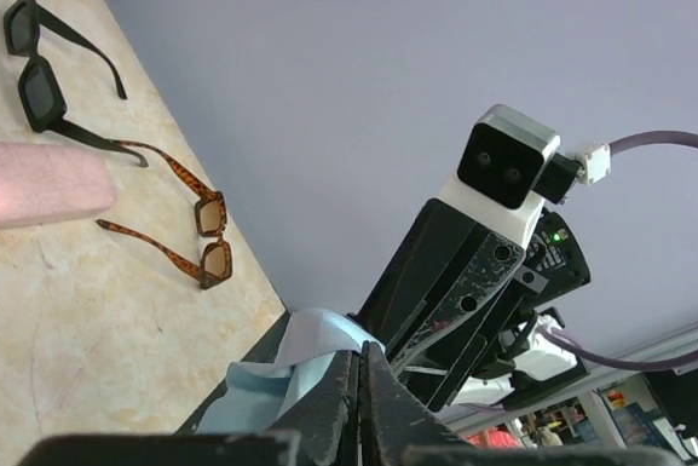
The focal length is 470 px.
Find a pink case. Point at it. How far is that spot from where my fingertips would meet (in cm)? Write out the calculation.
Where the fingertips would meet: pixel (361, 352), depth ≈ 14.9 cm
Pink case: pixel (19, 184), depth ≈ 35.1 cm
Ahead = object depth - fingertip depth = 35.1 - 14.9 = 20.2 cm
Right of the fingertips ≈ -25.5 cm
Down from the fingertips ≈ -9.9 cm
Total distance = √(ahead² + right² + down²) = √(20.2² + (-25.5)² + (-9.9)²) = 34.0 cm
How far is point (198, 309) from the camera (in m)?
0.549
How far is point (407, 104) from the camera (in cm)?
70.4
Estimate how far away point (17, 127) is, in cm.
42.1
